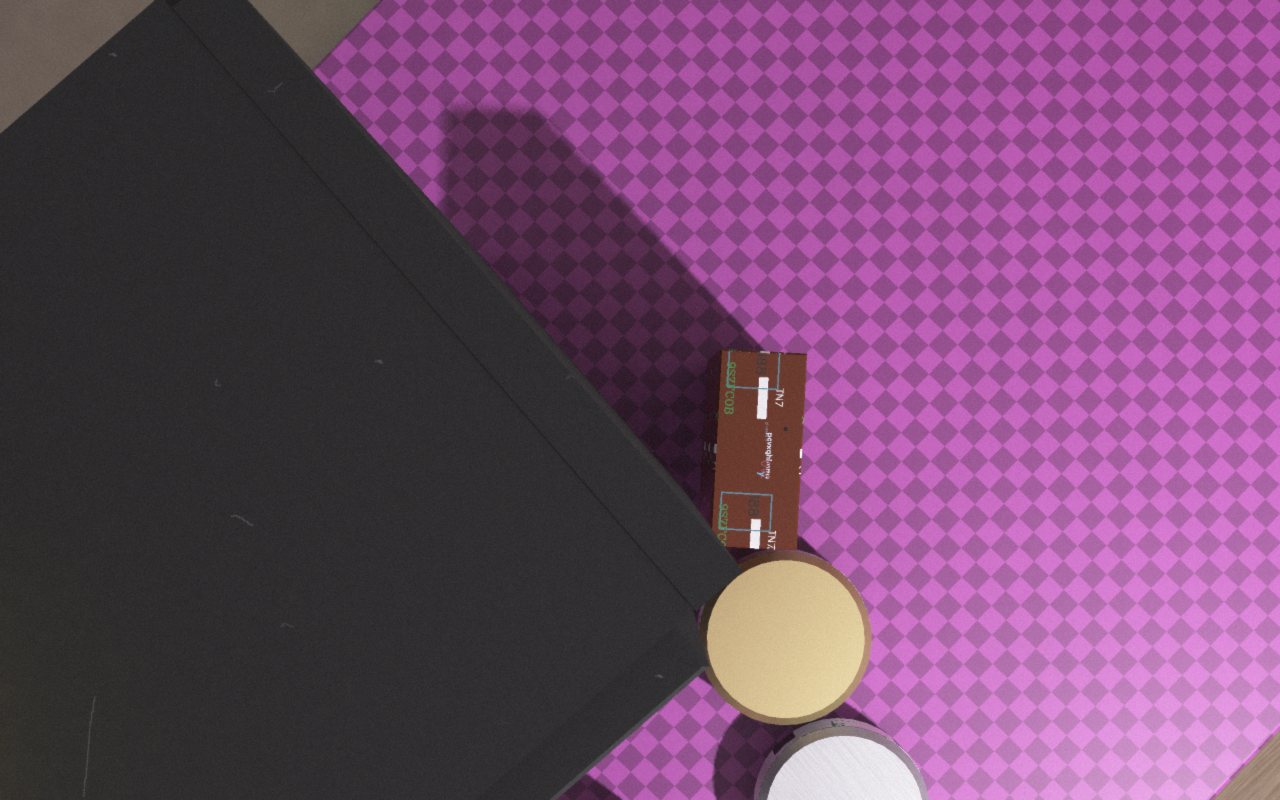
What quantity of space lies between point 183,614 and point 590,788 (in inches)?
24.47

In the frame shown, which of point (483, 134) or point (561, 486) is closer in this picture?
point (561, 486)

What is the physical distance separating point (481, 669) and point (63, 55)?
1.121m

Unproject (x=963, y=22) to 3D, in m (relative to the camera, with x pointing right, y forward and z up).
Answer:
(0.165, 0.977, 0.192)

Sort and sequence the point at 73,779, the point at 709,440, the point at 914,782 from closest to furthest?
the point at 73,779 → the point at 709,440 → the point at 914,782

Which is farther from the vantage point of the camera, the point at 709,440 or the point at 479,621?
the point at 709,440

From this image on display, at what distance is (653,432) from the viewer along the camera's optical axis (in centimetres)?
97.4

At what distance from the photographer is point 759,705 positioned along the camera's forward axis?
3.073 feet

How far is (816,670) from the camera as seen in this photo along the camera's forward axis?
937mm

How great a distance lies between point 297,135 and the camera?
1.225ft

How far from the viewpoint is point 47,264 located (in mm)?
373

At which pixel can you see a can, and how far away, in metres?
(786, 637), 0.937 metres

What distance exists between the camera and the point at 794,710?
937mm

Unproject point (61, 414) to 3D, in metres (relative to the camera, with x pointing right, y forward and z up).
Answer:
(-0.112, 0.373, -0.003)

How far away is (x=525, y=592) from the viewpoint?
0.372 metres

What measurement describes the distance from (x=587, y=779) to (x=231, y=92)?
2.133ft

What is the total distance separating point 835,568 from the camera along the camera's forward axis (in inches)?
37.06

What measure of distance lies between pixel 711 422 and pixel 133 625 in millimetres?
511
